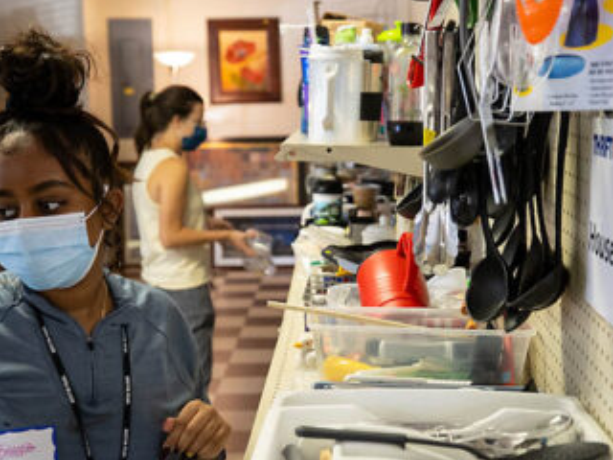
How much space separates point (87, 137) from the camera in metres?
1.56

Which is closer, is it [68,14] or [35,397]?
[35,397]

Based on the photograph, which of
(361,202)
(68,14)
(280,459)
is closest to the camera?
(280,459)

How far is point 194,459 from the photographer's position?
5.23 feet

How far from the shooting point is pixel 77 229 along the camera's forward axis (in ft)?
4.94

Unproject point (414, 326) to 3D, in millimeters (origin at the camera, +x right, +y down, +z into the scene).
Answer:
(201, 180, 1739)

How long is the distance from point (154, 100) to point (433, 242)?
2.38 metres

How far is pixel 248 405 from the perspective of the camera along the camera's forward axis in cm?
514

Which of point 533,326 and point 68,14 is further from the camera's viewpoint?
point 68,14

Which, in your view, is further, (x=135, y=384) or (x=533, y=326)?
(x=533, y=326)

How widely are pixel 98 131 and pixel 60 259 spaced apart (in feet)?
0.85

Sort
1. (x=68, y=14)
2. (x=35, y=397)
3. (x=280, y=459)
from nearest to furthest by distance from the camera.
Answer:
(x=280, y=459)
(x=35, y=397)
(x=68, y=14)

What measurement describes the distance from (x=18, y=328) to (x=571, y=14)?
94cm

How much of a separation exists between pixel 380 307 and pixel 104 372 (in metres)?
0.64

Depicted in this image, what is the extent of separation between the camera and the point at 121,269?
6.61ft

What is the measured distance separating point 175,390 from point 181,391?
0.6 inches

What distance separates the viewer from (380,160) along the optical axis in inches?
92.6

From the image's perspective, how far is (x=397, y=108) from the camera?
271 cm

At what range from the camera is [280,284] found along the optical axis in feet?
27.8

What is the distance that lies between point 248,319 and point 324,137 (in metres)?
5.04

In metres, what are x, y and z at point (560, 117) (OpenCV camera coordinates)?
(0.37, -0.16, 1.37)

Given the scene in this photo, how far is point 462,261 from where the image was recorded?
2.41 metres

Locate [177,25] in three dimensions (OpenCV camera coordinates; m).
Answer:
(-1.34, -2.13, 10.10)
